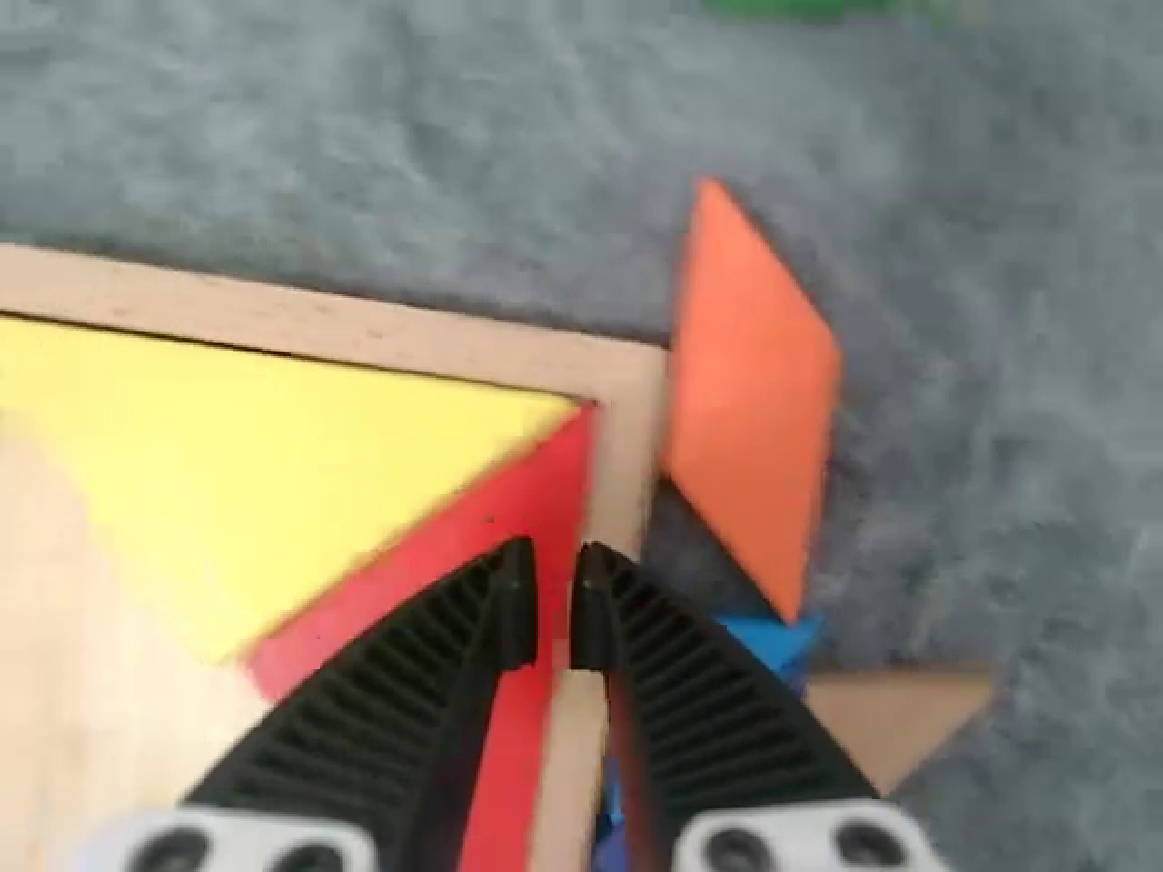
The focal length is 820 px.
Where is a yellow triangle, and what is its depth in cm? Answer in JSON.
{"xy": [275, 455], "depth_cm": 13.0}
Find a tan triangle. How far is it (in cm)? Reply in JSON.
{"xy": [893, 707], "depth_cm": 14.1}
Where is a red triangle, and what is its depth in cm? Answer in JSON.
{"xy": [531, 487], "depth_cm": 13.4}
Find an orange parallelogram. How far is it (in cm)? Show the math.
Location: (751, 391)
Edge pixels: (669, 390), (831, 412)
Size in pixels = sqrt((831 - 669)^2 + (412 - 390)^2) = 163 px
Real size: about 2.7 cm
Distance from the camera = focal length * real size / size in pixels = 820 * 2.7 / 163 = 13.6 cm
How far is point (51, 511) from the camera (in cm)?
13.2
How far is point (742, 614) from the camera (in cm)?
14.5
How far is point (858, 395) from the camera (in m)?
0.144
